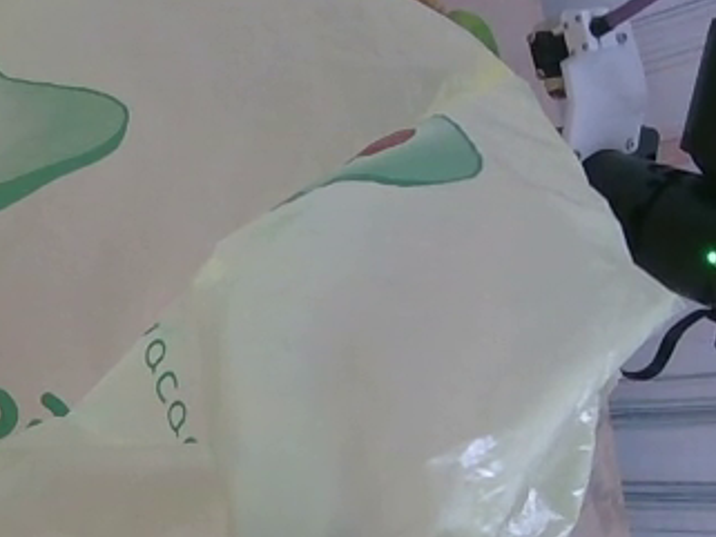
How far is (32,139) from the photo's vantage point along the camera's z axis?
12.39 inches

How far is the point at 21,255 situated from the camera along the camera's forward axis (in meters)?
0.307

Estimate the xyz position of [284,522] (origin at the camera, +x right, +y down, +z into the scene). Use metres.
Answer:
(-0.008, 0.028, 0.094)

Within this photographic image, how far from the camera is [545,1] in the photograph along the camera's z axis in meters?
0.809

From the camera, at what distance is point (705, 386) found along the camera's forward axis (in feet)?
2.496

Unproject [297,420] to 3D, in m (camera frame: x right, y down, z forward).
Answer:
(-0.007, 0.018, 0.105)

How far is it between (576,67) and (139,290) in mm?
237

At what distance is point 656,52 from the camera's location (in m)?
0.760

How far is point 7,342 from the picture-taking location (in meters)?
0.298

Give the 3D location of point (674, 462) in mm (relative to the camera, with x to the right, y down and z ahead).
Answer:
(276, 170, 780)

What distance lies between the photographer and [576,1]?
794 mm

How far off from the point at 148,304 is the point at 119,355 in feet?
0.082

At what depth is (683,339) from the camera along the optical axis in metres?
0.767

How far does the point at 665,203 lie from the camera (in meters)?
0.409
